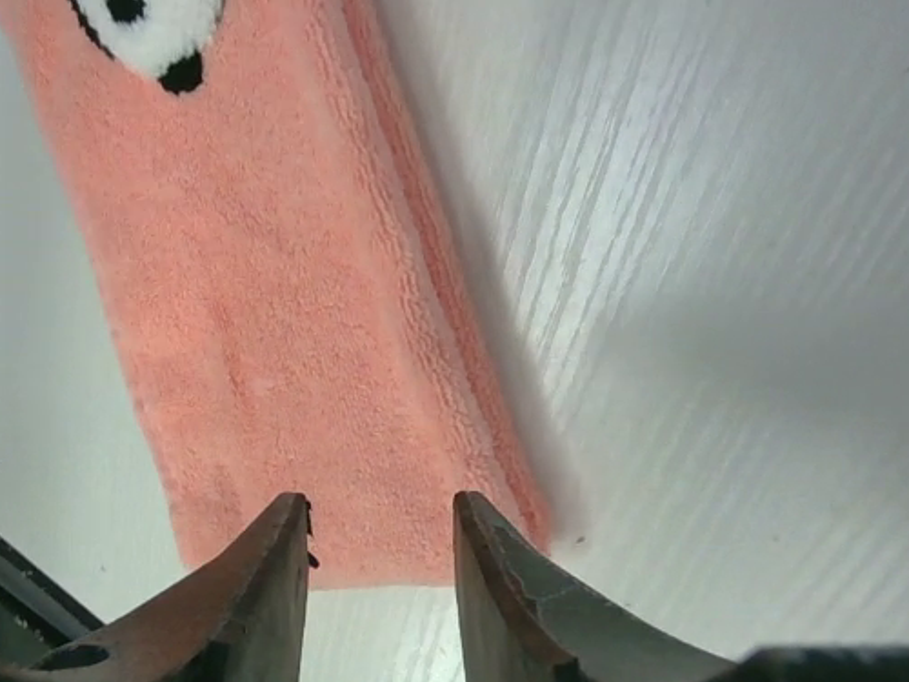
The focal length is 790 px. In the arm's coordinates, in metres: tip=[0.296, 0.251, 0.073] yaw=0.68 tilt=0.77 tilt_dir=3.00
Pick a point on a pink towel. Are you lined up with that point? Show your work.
Pink towel: at (222, 113)
Going straight down, the gripper lands at: (523, 408)
Offset right in the image ≈ -0.083 m
Offset up in the image ≈ 0.070 m
Image right, in the arm's axes = (cos(yaw), sin(yaw)) = (cos(0.68), sin(0.68)) = (0.778, 0.629)
Image up, in the arm's axes = (-sin(yaw), cos(yaw)) = (-0.629, 0.778)
Move = offset right × image right + offset up × image up = -0.083 × (0.778, 0.629) + 0.070 × (-0.629, 0.778) = (-0.109, 0.002) m
New position = tip + move = (0.296, 0.251) + (-0.109, 0.002) = (0.187, 0.253) m
Length of the move = √((-0.109)² + 0.002²) = 0.109 m
Lined up (within 0.02 m)? 0.109 ≥ 0.02, so no
